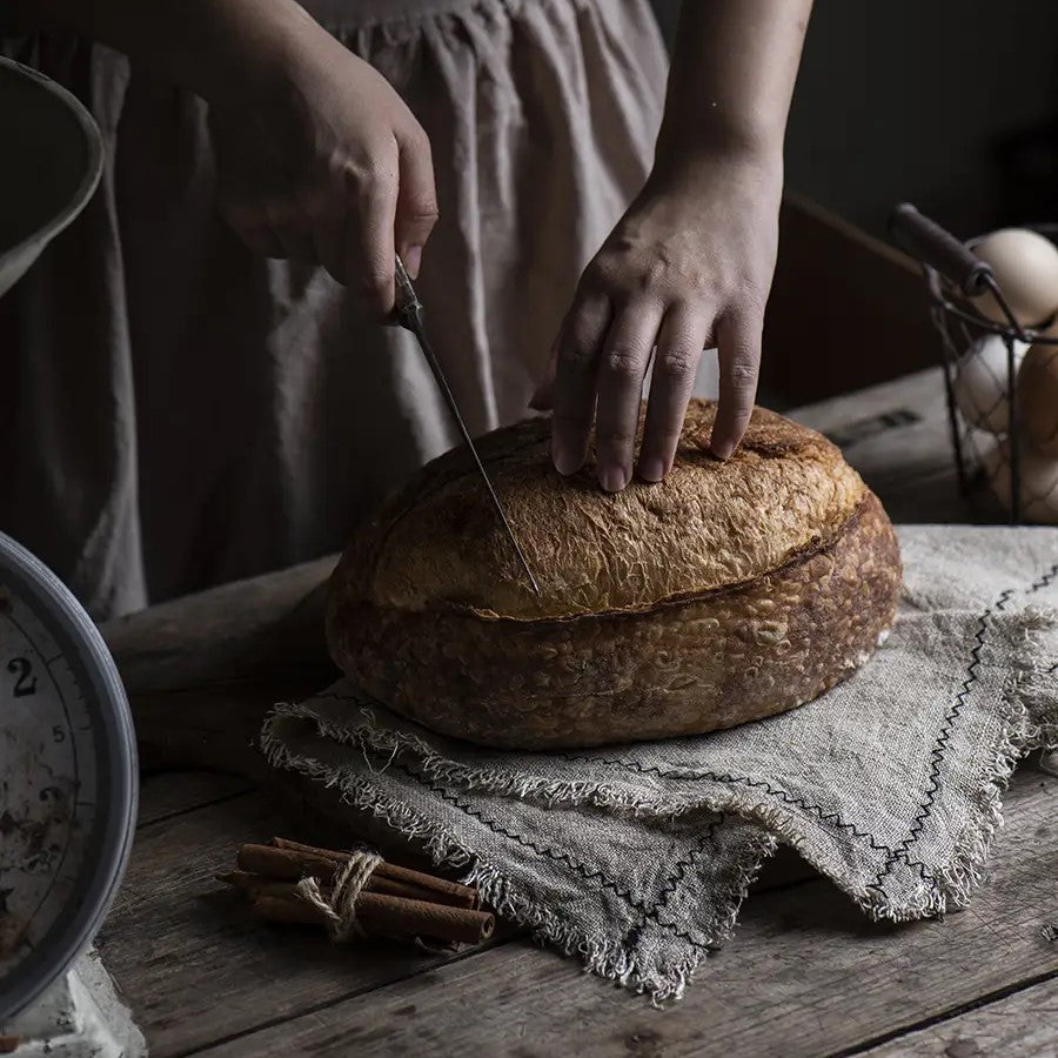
Tell me the distance from the camera to the egg @ [986, 383]. [centimeters] Number only.

118.9

the point at [120, 25] vs the cinnamon stick @ [389, 918], which is further away

point at [120, 25]

How far is the bundle of cinnamon sticks @ [374, 904] from me, looking through this camera (centimeters)? Number only.

91.9

Camera distance of the bread knife @ [416, 328] (centimeters)? Number only.

99.3

Find the distance between the point at [449, 480] and the camera. [centimeters] Number only.

101.9

